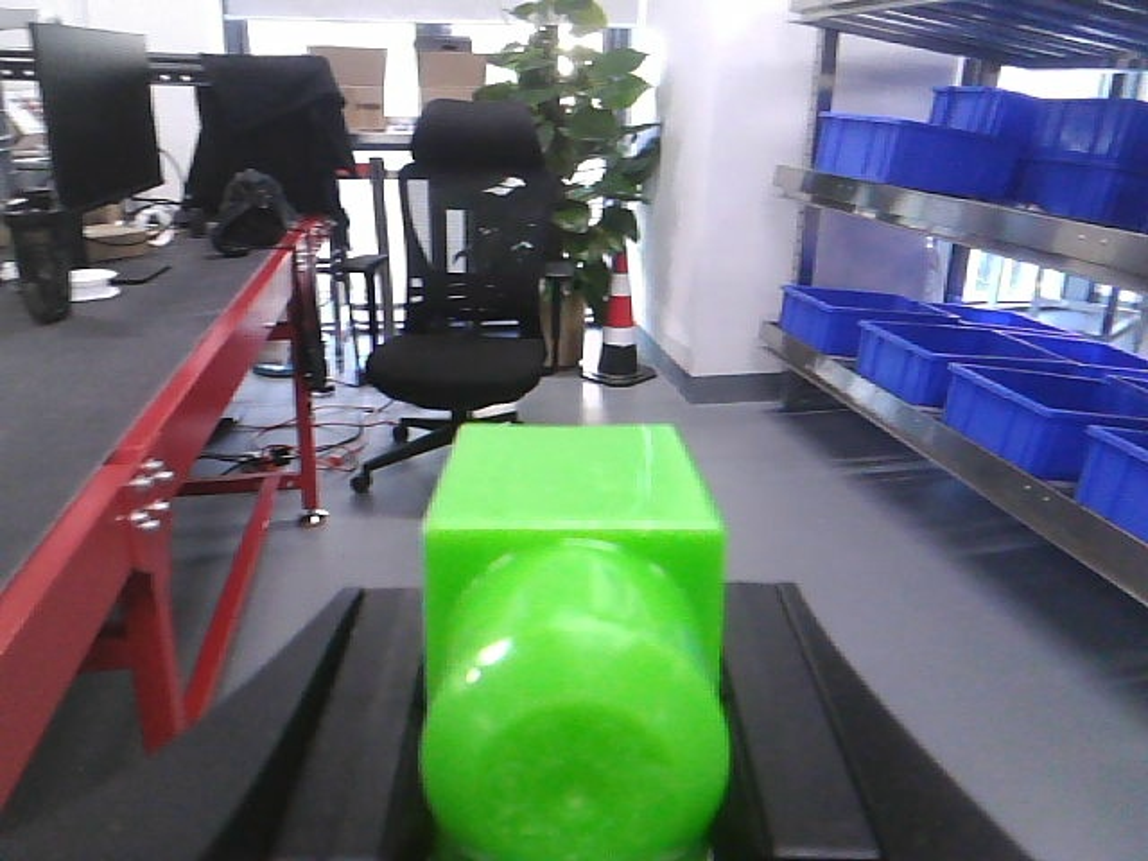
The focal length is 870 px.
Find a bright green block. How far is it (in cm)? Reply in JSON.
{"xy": [576, 745], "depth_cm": 7.7}
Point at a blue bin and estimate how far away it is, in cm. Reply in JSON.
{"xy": [1030, 417], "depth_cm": 182.3}
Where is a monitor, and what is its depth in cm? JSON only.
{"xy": [94, 72], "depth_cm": 159.8}
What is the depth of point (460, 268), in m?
2.712
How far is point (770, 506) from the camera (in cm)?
246.5
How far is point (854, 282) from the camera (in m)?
3.140
